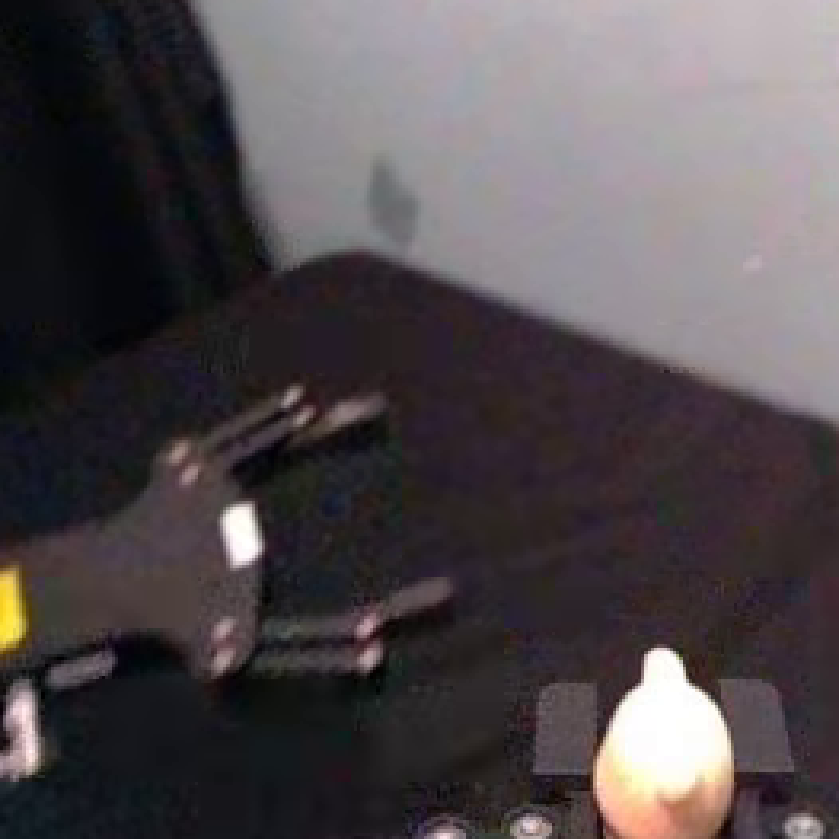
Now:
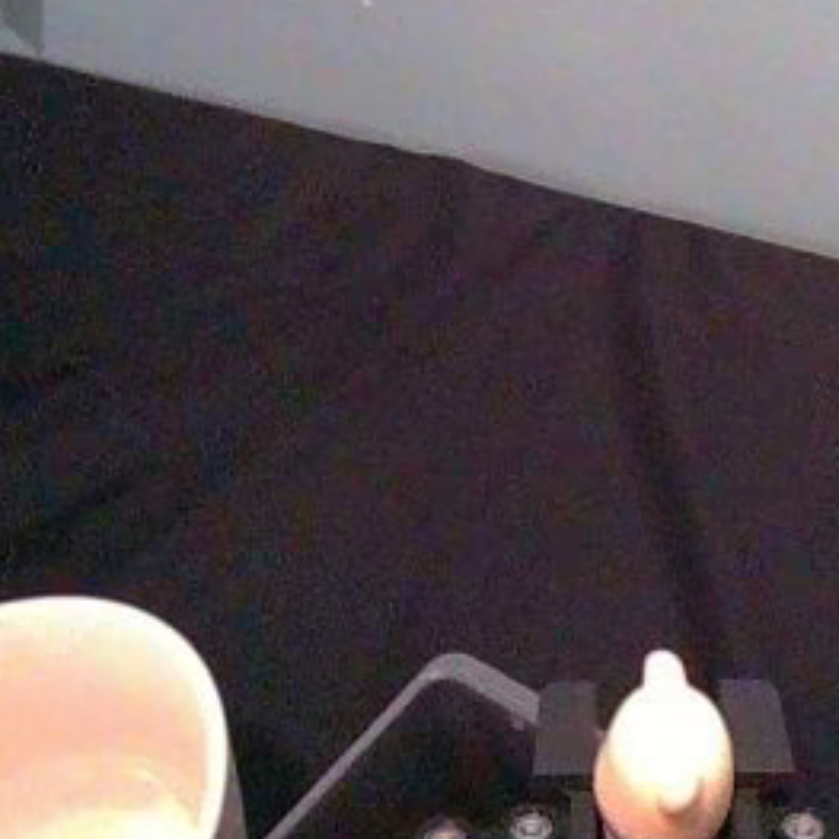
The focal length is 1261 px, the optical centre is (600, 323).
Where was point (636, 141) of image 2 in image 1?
out of view
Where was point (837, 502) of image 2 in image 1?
out of view
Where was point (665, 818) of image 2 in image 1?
moved
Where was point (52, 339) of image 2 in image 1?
[436, 565]
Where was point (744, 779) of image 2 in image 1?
on the gripper
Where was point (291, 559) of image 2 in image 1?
out of view
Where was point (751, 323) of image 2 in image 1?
out of view
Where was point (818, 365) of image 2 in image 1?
out of view
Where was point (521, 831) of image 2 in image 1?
on the gripper
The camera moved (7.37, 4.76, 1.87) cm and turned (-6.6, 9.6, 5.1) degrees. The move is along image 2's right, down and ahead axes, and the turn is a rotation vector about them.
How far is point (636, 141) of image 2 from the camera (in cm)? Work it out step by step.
Same point in image 1: out of view, so can't triangulate
Depth ≈ 51.8 cm
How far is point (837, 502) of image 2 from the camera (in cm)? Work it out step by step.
Same point in image 1: out of view, so can't triangulate
Depth ≈ 38.0 cm
